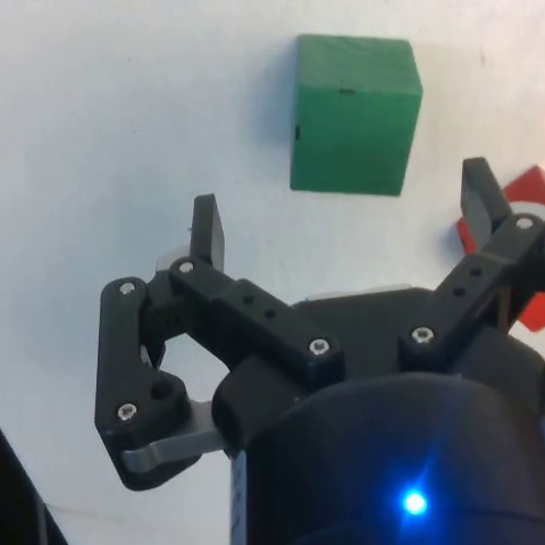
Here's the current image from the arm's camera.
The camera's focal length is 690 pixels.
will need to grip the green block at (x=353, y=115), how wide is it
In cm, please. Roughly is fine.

5

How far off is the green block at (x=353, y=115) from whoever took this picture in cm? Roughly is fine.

28

